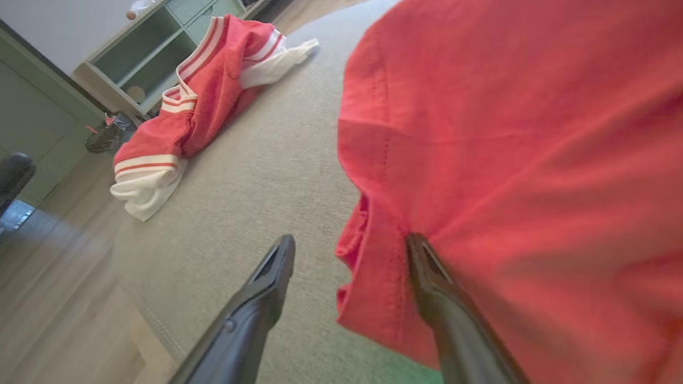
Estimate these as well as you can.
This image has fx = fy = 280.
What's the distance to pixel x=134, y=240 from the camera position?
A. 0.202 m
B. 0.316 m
B. 0.316 m
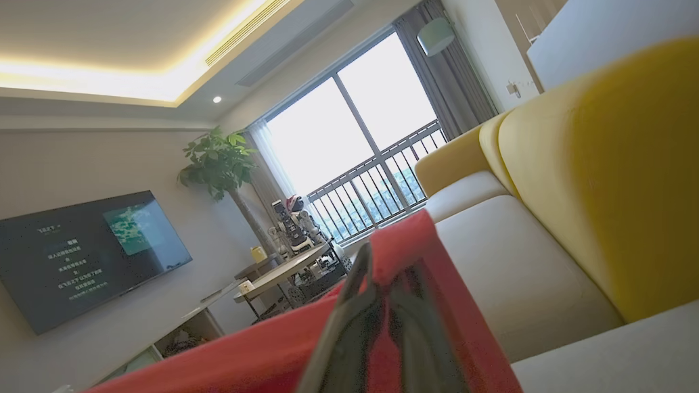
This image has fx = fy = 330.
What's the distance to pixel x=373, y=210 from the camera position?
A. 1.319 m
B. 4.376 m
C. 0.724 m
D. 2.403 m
B. 4.376 m
